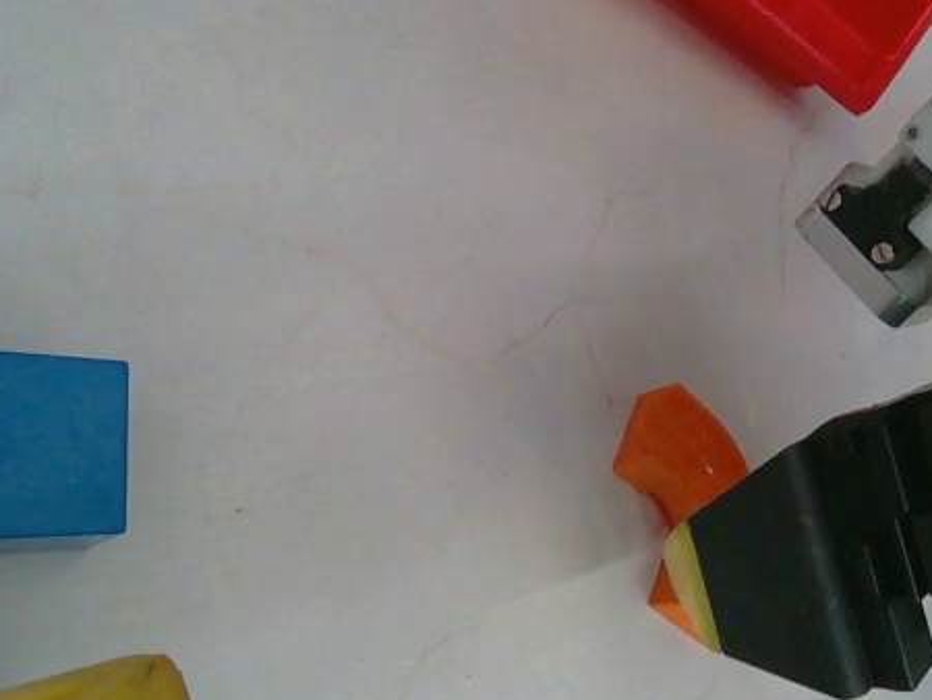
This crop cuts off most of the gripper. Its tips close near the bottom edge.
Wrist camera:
<question>Work out how far the gripper fingertips are from the blue brick. Reply in plain English.</question>
<answer>The blue brick sits 10.6 cm from the gripper's fingertips.</answer>
